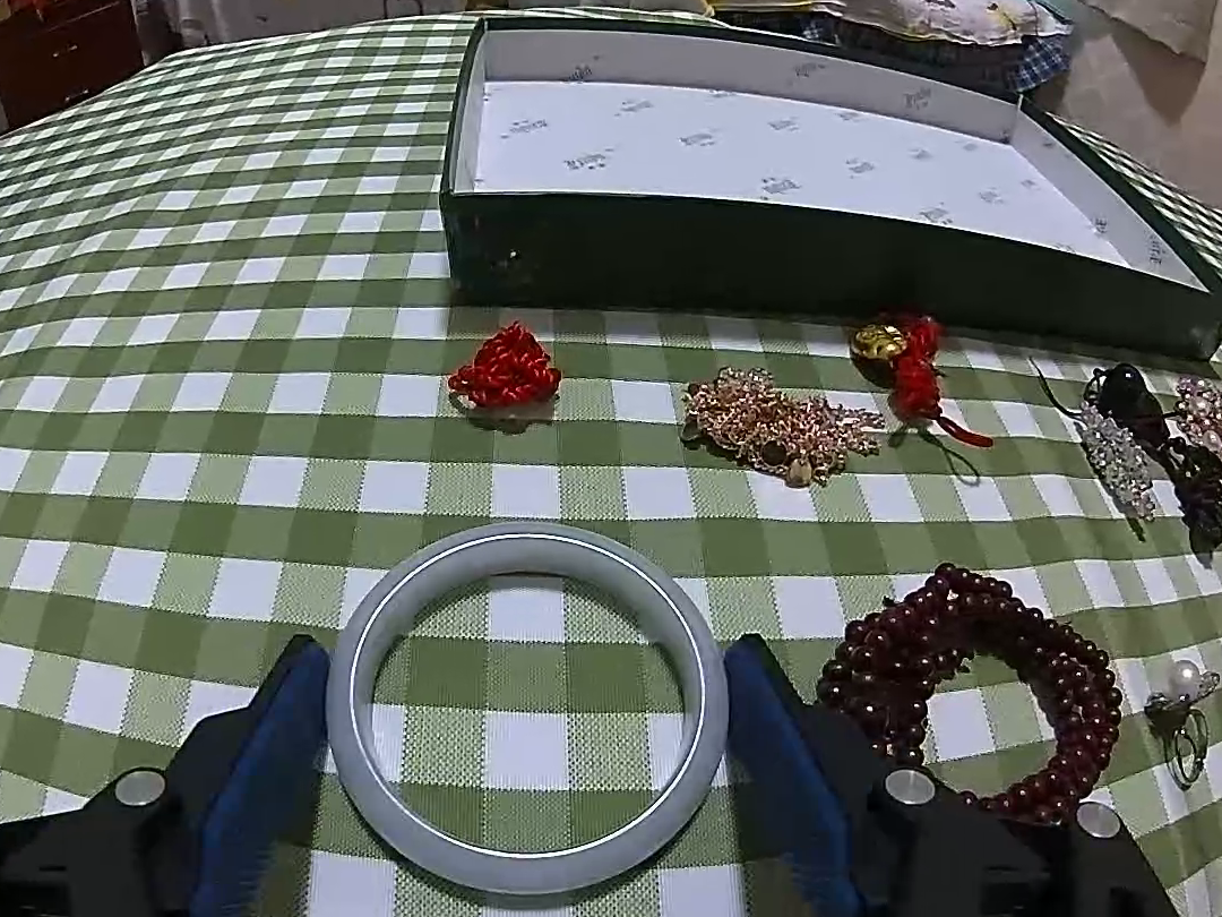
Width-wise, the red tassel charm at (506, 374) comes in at 0.8 in.
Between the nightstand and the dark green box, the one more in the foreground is the dark green box.
